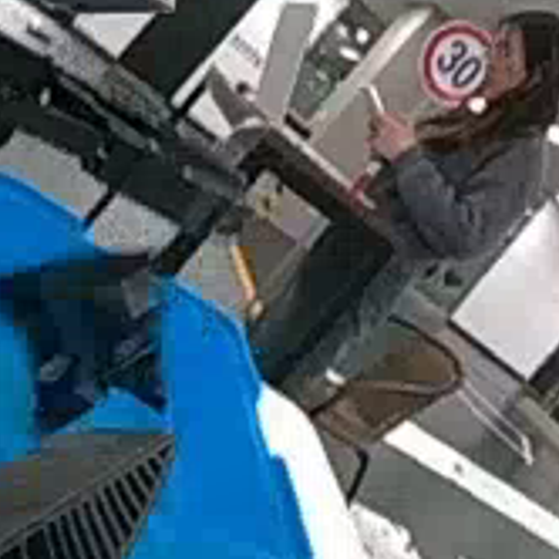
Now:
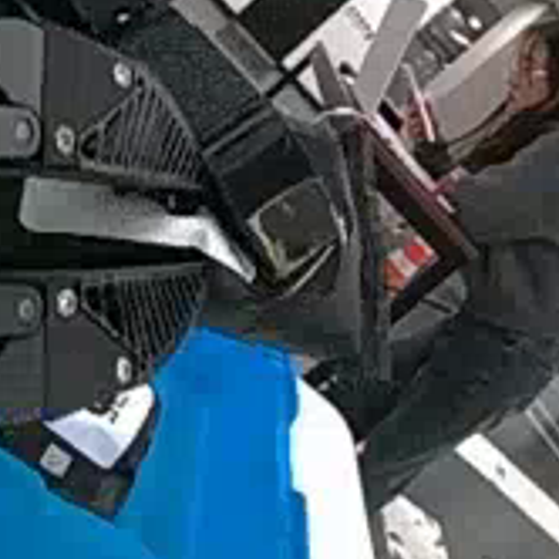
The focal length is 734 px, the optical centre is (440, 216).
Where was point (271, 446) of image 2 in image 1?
[241, 418]
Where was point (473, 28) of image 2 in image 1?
[360, 42]
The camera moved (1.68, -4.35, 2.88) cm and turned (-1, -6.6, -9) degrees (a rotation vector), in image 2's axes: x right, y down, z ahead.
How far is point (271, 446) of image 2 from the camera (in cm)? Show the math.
Match in image 1: (241, 418)
Lens distortion: small
With the camera's turn undone = (241, 418) rotated by (1, 6.6, 9) degrees = (303, 373)
Disparity in y = 373 - 446 = -73 px
Pixels from centre = 373 - 216 = 157 px
Depth = (focal length · move down - pixels from centre · move ahead) / disparity = (734 · (-4.35) - 157 · 2.88) / (-73) = (-3192.9 - 452.16) / (-73) = -3645.06 / (-73) = 49.9 cm
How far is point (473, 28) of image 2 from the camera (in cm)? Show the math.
Match in image 1: (360, 42)
Lens distortion: small
With the camera's turn undone = (360, 42) rotated by (1, 6.6, 9) degrees = (474, 25)
Disparity in y = 25 - 28 = -3 px, too small to triangulate
Estimated depth ≈ 712.6 cm
